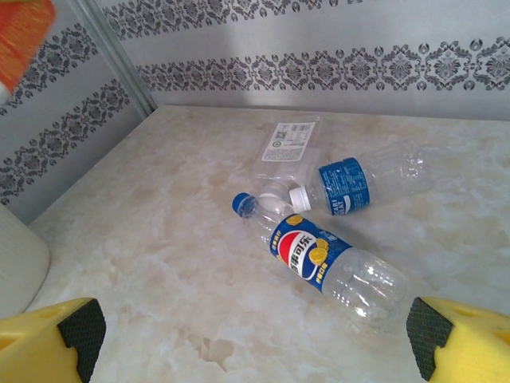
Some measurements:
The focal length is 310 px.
(1) Sideways adjustment for the blue-labelled bottle seen at column 319, row 255?
[A] left by 6 centimetres
[B] right by 6 centimetres
Solution: B
(2) In this picture, how far from the camera is the blue-labelled bottle seen at column 319, row 255?
[A] 30 centimetres
[B] 63 centimetres
Solution: A
